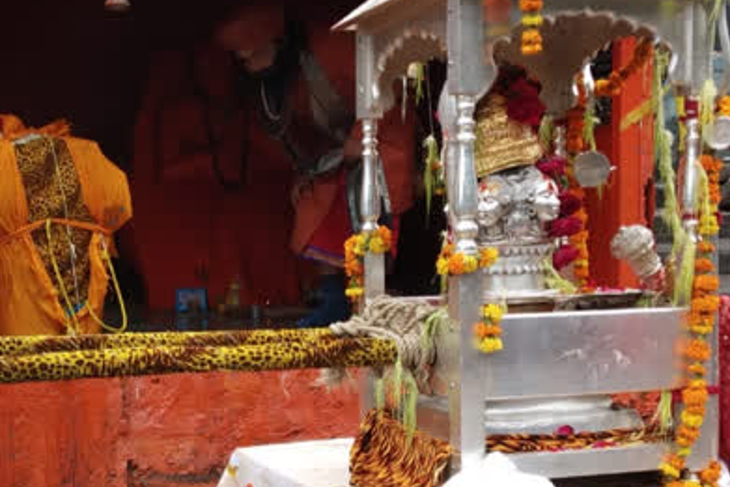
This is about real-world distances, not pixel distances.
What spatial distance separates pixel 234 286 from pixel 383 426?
436 cm

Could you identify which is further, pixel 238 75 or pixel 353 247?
pixel 238 75

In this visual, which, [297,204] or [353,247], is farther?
[297,204]

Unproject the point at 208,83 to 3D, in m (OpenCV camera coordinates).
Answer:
(-0.97, -0.99, 6.23)

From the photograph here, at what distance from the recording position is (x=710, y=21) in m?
2.20

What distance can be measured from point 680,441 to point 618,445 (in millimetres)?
116

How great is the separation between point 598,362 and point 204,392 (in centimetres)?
220

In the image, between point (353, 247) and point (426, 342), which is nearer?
point (426, 342)

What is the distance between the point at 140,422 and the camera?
380cm

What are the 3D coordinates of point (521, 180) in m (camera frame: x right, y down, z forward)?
(0.34, -0.14, 2.31)

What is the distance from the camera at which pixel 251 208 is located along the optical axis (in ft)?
22.1

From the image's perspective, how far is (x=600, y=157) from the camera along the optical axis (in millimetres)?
2604

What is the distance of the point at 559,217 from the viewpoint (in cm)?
245

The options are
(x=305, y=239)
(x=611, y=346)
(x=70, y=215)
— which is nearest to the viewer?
(x=611, y=346)

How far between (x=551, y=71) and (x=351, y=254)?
0.71 m

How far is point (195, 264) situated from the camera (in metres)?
6.51

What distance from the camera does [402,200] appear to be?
18.2 ft

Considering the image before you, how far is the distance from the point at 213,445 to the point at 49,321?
1.16m

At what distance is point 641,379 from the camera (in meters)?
2.10

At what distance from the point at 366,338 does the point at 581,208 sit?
0.69m

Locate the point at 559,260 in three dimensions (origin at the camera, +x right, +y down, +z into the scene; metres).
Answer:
(0.45, 0.04, 2.43)

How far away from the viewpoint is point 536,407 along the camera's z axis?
213 cm

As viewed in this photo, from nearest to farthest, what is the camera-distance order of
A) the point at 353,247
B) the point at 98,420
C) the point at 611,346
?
1. the point at 611,346
2. the point at 353,247
3. the point at 98,420
